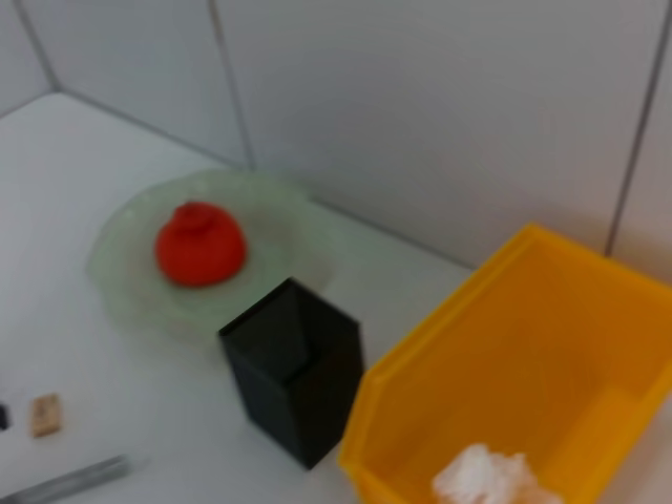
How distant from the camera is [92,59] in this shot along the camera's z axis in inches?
32.32

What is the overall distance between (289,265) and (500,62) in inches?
10.94

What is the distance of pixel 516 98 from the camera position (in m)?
0.469

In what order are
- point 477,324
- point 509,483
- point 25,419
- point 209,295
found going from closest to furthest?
point 509,483, point 477,324, point 25,419, point 209,295

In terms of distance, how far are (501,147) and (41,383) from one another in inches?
17.17

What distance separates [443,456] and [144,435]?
0.235m

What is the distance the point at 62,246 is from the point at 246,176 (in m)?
0.212

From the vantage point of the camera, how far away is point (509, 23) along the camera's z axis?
1.429ft

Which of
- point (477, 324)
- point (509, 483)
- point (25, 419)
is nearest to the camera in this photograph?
point (509, 483)

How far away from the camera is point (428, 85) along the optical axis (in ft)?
1.674

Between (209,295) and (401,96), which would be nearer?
(401,96)

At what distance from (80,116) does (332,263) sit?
471 millimetres

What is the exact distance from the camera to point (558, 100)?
17.73 inches

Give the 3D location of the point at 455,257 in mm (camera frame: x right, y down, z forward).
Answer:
(109, 4, 619)

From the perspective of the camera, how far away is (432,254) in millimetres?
631

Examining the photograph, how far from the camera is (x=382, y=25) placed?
501 mm

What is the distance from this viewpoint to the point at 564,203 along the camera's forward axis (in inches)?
19.74

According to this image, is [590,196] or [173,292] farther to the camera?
[173,292]

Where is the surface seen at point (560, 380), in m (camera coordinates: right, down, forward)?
(0.174, 0.102, 0.513)

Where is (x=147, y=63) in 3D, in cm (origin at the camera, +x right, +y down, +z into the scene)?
(-22.7, -22.1, 74.5)

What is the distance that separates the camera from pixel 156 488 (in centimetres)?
47.5

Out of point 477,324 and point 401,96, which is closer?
point 477,324

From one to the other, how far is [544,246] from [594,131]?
8.7 cm
